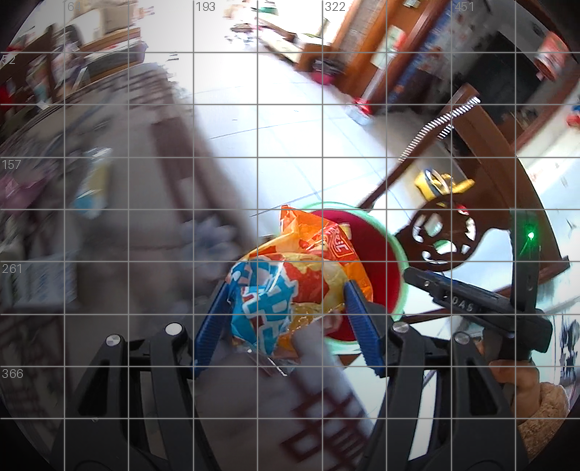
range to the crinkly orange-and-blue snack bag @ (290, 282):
0.11m
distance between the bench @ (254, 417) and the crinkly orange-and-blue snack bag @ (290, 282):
0.16m
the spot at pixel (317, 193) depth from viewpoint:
1.26m
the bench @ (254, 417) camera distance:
0.15m
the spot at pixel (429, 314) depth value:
0.43m
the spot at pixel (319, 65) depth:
1.78m
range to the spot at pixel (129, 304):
0.16m
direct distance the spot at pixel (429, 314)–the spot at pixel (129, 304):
0.58m
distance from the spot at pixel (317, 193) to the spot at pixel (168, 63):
1.96m
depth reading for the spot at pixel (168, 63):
1.50m
